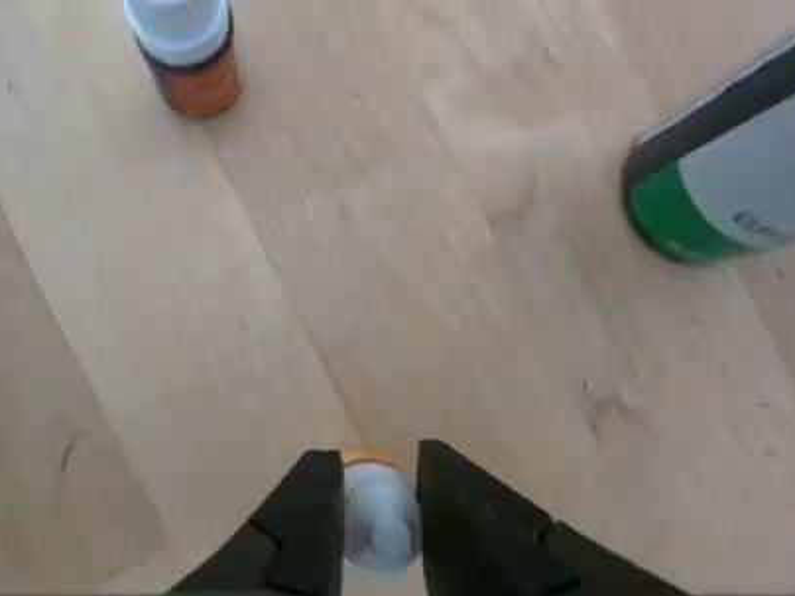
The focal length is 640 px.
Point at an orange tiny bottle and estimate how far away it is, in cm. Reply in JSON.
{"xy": [183, 28], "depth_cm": 10.8}
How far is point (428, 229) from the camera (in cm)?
13.7
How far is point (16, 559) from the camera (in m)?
0.13
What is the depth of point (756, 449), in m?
0.14
